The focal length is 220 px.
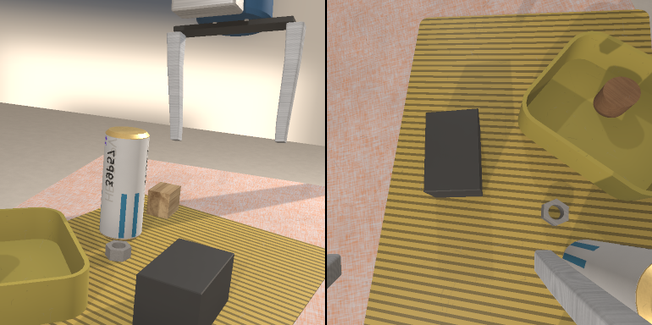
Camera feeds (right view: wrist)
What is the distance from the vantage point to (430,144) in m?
0.23

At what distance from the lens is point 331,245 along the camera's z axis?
25.1 cm

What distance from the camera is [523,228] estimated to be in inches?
10.18

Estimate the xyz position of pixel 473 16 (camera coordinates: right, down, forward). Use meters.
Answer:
(-0.028, -0.219, 0.343)

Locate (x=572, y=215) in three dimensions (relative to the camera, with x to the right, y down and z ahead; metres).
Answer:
(0.091, 0.060, 0.263)

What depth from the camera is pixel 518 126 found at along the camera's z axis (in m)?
0.29

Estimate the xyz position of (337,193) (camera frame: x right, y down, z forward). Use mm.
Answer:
(-207, 41, 270)

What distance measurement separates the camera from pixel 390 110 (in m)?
0.30

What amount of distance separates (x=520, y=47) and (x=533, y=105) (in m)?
0.09

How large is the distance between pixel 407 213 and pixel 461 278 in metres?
0.10

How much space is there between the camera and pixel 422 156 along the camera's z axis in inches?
11.13

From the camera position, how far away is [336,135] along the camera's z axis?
293 millimetres

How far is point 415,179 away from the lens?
0.27m

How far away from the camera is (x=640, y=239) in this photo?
25.7 cm
